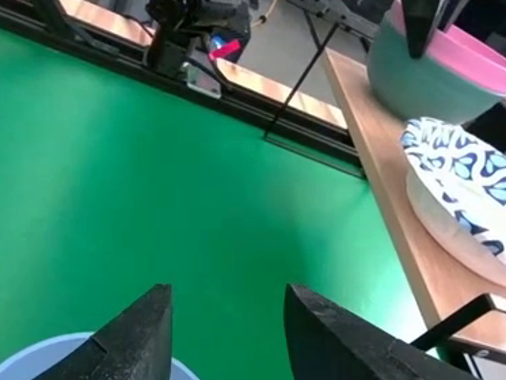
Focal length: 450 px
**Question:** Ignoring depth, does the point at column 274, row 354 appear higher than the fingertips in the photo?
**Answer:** no

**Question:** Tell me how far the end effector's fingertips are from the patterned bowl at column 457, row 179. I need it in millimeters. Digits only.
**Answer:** 367

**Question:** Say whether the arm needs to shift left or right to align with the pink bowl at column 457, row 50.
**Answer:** right

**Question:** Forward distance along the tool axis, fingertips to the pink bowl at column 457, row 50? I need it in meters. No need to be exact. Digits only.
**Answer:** 0.32

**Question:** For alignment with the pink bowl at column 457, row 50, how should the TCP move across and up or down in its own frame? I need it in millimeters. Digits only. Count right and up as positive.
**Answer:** (217, 71)

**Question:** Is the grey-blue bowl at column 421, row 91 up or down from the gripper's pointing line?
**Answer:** up

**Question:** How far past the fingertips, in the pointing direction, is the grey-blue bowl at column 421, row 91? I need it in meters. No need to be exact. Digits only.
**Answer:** 0.35

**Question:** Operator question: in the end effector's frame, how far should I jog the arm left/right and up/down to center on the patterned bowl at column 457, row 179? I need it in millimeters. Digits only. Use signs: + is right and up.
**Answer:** (221, -37)

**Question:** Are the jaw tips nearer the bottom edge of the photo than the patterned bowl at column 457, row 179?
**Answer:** yes

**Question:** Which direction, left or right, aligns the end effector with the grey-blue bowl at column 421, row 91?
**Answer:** right

